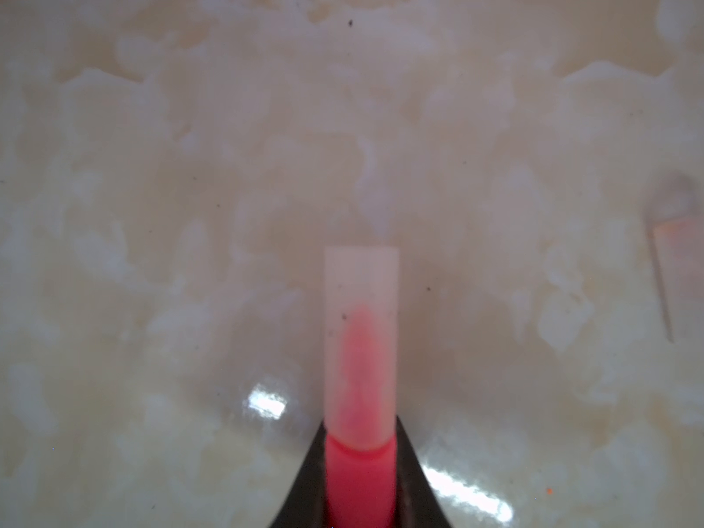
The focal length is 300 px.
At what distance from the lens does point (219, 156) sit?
0.090m

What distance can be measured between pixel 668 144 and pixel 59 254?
0.611 feet

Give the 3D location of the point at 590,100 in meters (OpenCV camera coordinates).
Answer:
(0.067, -0.043, 0.081)

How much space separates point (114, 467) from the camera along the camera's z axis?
0.105m

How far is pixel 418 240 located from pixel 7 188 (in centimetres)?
13.1

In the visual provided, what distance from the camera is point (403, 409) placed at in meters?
0.094

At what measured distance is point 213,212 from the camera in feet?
0.303

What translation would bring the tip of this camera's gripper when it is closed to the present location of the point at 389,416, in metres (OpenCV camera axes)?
(0.010, -0.009, -0.007)

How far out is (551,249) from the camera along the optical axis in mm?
86

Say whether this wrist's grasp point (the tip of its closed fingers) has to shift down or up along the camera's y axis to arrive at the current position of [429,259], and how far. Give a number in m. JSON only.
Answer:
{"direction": "up", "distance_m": 0.052}

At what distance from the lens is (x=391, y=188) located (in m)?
0.088

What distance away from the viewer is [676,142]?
0.265ft

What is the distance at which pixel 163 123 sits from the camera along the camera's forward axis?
0.091 meters

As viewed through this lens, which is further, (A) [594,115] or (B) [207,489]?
(B) [207,489]

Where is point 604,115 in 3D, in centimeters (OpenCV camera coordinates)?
(7.1, -3.9, 8.1)

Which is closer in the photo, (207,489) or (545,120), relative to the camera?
(545,120)

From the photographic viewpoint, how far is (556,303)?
0.088 meters

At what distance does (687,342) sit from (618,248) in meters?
0.034

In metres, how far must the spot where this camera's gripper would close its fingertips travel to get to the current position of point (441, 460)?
0.029

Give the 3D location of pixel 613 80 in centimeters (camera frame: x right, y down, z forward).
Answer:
(7.2, -4.7, 8.0)

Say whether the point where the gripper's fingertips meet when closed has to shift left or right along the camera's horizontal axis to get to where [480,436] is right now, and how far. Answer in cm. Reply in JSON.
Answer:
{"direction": "right", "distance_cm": 4.0}

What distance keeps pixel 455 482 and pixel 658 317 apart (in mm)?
78

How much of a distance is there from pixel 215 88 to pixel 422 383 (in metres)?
0.105

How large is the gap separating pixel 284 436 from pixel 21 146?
120 mm
